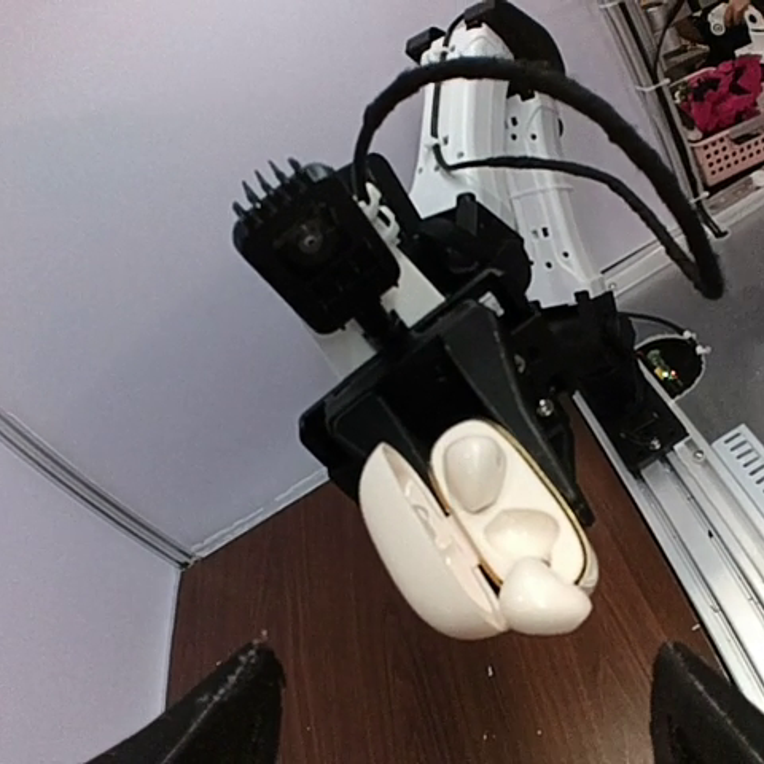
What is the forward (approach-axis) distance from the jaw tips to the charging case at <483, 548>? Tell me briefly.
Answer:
About 3.0 cm.
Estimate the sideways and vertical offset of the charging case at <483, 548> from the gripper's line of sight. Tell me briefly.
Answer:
0.4 cm to the right and 0.8 cm up should do it.
